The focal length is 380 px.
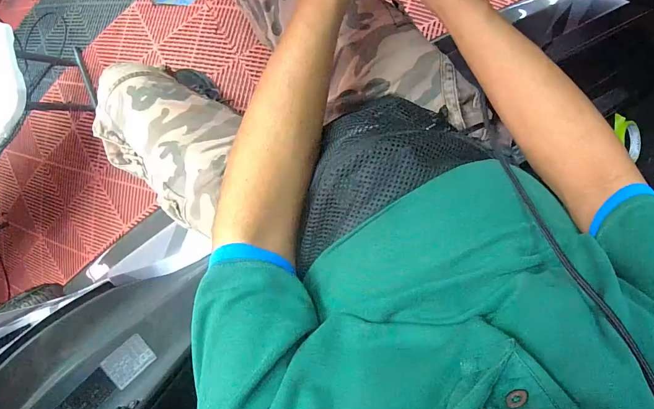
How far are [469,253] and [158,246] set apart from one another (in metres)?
0.666

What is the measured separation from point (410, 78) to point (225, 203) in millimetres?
231

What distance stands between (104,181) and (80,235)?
225 millimetres

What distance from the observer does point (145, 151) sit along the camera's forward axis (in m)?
0.448

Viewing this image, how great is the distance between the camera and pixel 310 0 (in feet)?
0.963

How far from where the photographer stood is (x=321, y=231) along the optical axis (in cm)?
31.4

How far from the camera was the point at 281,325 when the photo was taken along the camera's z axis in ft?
0.817

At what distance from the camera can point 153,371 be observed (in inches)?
17.64

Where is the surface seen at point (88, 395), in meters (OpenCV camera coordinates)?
(-0.307, 0.233, 0.364)

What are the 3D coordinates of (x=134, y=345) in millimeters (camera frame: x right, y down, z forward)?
(-273, 191, 455)

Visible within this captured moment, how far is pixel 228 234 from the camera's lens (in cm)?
29.7

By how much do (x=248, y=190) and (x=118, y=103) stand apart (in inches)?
11.80

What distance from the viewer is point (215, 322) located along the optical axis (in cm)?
25.8

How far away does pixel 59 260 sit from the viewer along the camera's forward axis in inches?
44.56

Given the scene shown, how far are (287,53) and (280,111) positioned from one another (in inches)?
2.02

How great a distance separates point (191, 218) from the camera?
0.439 meters

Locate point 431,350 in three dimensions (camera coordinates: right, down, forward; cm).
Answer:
(6.4, 9.3, 22.1)

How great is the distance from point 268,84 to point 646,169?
2.611 feet
